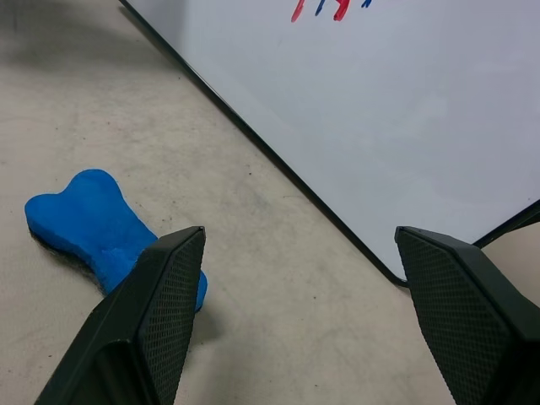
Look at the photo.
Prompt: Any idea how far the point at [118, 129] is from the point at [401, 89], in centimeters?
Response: 14.8 centimeters

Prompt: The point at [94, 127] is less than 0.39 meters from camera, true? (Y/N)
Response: Y

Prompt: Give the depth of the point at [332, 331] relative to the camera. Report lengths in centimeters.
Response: 15.6 centimeters

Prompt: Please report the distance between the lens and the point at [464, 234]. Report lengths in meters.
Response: 0.160 meters

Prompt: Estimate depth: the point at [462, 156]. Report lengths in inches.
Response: 5.9 inches

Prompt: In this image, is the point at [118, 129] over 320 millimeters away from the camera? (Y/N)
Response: N

